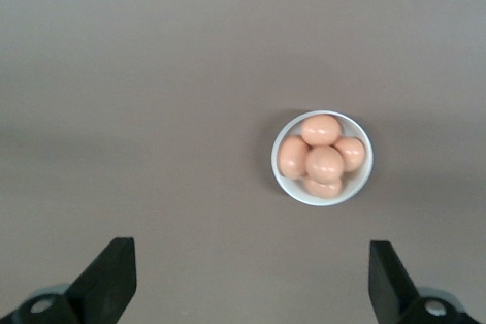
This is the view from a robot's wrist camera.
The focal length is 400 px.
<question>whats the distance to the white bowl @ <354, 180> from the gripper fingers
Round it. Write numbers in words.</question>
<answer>Thirteen inches</answer>
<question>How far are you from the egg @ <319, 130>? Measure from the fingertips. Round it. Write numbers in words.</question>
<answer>Twelve inches</answer>
